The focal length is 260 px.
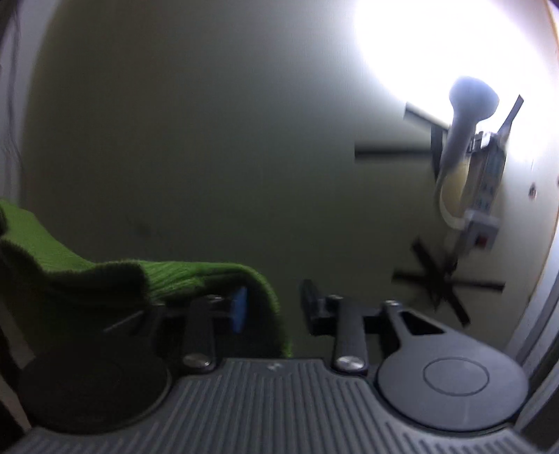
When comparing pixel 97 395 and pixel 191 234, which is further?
pixel 191 234

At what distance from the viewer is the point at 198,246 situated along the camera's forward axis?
0.367m

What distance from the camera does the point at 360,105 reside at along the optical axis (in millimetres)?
323

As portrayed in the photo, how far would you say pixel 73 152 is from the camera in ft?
1.230

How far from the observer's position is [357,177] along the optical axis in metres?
0.339

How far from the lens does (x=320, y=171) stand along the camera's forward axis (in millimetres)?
342

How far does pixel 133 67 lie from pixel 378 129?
0.425 metres

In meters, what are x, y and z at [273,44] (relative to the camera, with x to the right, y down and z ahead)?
(-0.016, -0.284, 0.319)

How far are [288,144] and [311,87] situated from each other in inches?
3.64

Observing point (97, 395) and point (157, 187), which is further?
point (157, 187)

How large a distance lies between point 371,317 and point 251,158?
0.994 ft

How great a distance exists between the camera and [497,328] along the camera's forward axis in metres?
0.339

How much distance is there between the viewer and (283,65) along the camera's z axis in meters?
0.323

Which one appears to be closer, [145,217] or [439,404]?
[439,404]

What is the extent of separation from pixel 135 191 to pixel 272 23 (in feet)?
1.140

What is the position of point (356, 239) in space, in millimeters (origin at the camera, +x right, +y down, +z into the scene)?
(101, 11, 351)

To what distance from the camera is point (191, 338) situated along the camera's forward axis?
6.7 centimetres

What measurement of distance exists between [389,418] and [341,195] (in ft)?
1.058

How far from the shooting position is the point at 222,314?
0.273 feet

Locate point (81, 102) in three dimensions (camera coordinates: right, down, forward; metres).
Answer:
(-0.404, -0.257, 0.350)

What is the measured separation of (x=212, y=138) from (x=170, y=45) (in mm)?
206
